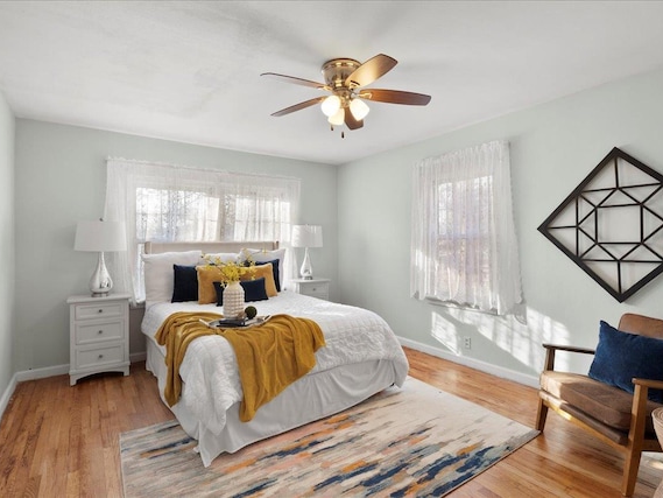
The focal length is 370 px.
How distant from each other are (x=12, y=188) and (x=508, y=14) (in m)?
4.30

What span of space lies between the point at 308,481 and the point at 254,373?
708mm

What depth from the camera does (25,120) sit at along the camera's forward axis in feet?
12.2

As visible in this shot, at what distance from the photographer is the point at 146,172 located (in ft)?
14.1

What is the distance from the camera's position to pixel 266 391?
248 centimetres

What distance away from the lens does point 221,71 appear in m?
2.75

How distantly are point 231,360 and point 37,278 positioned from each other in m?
2.70

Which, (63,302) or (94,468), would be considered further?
(63,302)

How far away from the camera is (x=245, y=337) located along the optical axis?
8.37 ft

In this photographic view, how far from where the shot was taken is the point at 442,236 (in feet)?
13.9

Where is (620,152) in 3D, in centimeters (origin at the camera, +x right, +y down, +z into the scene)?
(223, -75, 289)

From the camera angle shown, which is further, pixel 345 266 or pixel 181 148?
pixel 345 266

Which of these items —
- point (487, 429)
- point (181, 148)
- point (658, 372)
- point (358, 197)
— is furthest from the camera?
point (358, 197)

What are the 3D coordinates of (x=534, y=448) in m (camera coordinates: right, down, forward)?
(1.34, 1.31, 2.47)

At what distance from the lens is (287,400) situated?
106 inches

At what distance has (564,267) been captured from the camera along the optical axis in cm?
327

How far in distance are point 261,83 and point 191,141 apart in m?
2.02

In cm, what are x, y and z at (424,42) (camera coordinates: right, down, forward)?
(59, -130, 235)

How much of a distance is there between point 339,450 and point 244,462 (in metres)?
0.61

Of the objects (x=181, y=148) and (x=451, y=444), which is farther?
(x=181, y=148)

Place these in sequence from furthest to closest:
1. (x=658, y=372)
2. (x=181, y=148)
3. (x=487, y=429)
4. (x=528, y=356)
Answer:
(x=181, y=148) > (x=528, y=356) > (x=487, y=429) > (x=658, y=372)

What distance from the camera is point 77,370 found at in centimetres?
354

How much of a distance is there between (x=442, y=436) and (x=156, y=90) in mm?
3435
